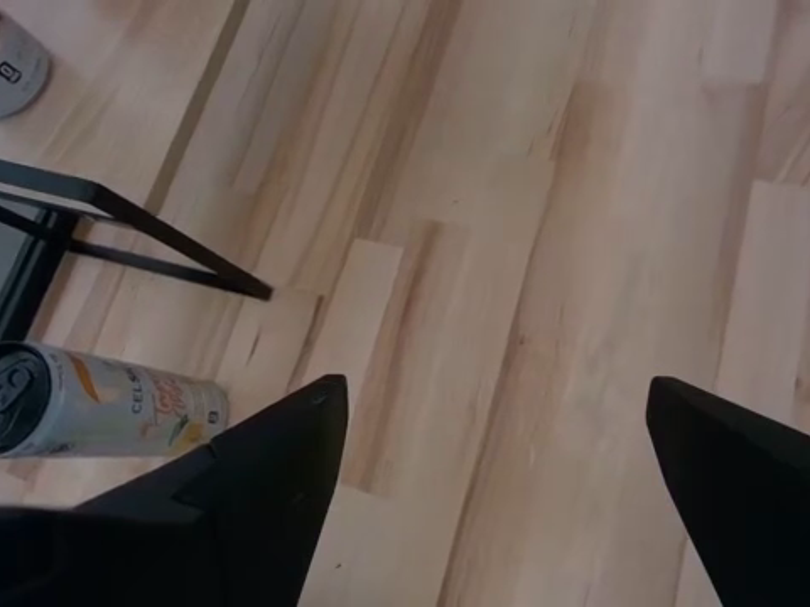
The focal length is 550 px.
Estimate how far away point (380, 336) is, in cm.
39.9
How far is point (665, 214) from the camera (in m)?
0.389
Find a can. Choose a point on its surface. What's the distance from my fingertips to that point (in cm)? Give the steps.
Where the fingertips would meet: pixel (503, 404), depth ≈ 11.0 cm
Can: pixel (49, 402), depth ≈ 25.7 cm
Forward = object depth − fingertip depth = 25.7 − 11.0 = 14.7 cm
Right of the fingertips ≈ -20.2 cm
Down from the fingertips ≈ 2.5 cm
Total distance = √(forward² + right² + down²) = √(14.7² + (-20.2)² + 2.5²) = 25.1 cm
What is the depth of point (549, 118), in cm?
42.3
